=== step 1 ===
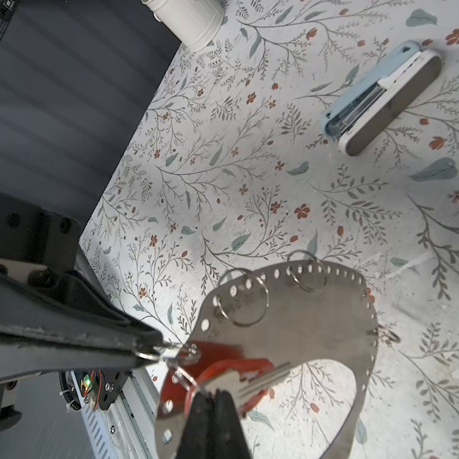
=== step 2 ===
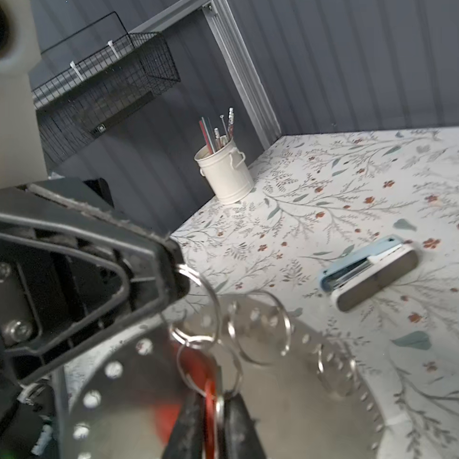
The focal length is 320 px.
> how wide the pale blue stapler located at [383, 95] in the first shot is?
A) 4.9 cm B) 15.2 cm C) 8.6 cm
A)
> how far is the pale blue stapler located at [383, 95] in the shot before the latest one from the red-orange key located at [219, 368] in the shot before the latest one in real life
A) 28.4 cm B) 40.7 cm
A)
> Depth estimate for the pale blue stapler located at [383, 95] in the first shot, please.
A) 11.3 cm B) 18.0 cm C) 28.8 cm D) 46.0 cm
C)
